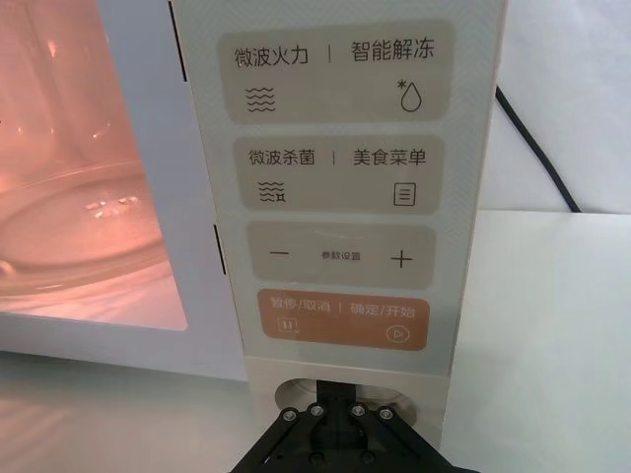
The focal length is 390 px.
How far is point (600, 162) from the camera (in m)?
0.361
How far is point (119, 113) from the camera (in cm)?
44.9
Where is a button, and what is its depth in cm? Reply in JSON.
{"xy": [296, 323], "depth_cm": 14.1}
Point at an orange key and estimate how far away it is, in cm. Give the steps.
Position in the image: (342, 321)
Edges: (260, 314), (428, 325)
Size in the image = √((428 - 260)² + (325 - 314)²) = 168 px
Real size ≈ 5.9 cm
Distance from the camera = focal length × real size / size in the image = 390 × 5.9 / 168 = 13.7 cm
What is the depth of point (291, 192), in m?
0.115
